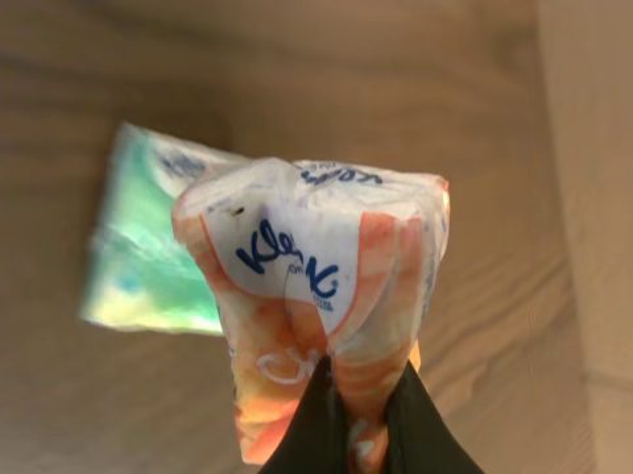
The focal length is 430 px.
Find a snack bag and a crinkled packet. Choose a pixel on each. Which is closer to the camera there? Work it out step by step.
Snack bag: at (314, 237), depth: about 7.6 cm
Crinkled packet: at (148, 287), depth: about 18.0 cm
Compare the depths: 7.6 < 18.0
Closer to the camera: snack bag
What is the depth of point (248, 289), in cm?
8.8
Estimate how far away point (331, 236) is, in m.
0.074
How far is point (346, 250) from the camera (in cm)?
7.3
